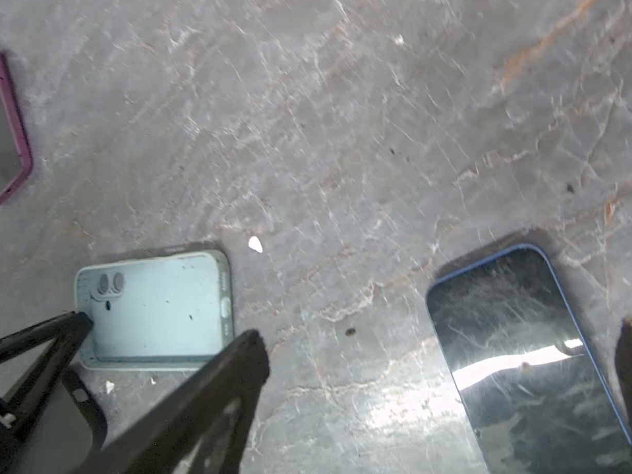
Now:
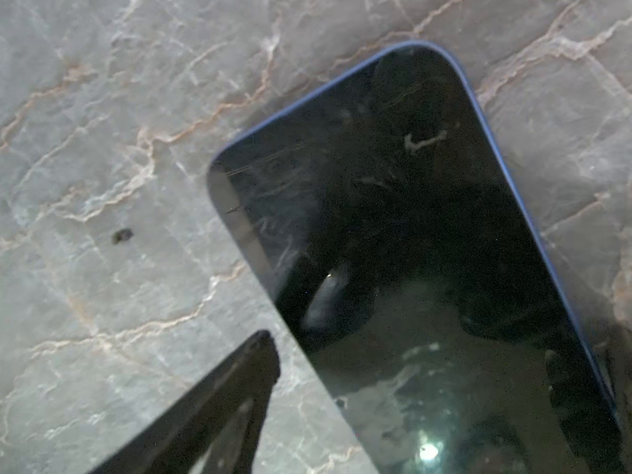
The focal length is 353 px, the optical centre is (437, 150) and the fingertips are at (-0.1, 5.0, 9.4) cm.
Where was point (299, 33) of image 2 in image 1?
[447, 243]
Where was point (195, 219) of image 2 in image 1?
[387, 327]
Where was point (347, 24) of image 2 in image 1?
[469, 241]
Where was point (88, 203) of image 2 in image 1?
[337, 312]
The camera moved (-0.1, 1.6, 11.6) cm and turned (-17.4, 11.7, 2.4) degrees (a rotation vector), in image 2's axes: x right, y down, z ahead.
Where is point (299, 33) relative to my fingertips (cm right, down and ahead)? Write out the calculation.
Same point in image 1: (447, 243)
Lens distortion: small, but non-square pixels can throw off triangulation
Estimated depth: about 8.9 cm
Right of the camera = (x - centre x) * depth / focal length = (299 - 437) * 8.9 / 353 = -3.5 cm
Down from the camera = (y - centre y) * depth / focal length = (33 - 150) * 8.9 / 353 = -2.9 cm
Offset = (right, down, depth) - fingertips = (-3.5, -2.9, 8.9) - (-0.1, 5.0, 9.4) = (-3.4, -7.9, -0.5) cm
Between the fingers? no
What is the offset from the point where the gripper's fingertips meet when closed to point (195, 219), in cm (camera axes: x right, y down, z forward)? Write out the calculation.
Same point in image 1: (387, 327)
Lens distortion: small
Corrected for the turn = (387, 327) rotated by (17.4, -11.7, -2.4) degrees = (324, 215)
Disparity in x = 324 - 195 = 129 px
Pixels from centre = 324 - 437 = -113 px
Depth = (focal length * move right - pixels from centre * move ahead) / disparity = (353 * (-0.1) - (-113) * 11.6) / 129 = (-35.3 - (-1310.8)) / 129 = 1275.5 / 129 = 9.9 cm
Right of the camera = (x - centre x) * depth / focal length = (195 - 437) * 9.9 / 353 = -6.8 cm
Down from the camera = (y - centre y) * depth / focal length = (219 - 150) * 9.9 / 353 = 1.9 cm
Offset = (right, down, depth) - fingertips = (-6.8, 1.9, 9.9) - (-0.1, 5.0, 9.4) = (-6.7, -3.1, 0.5) cm
Between the fingers? no
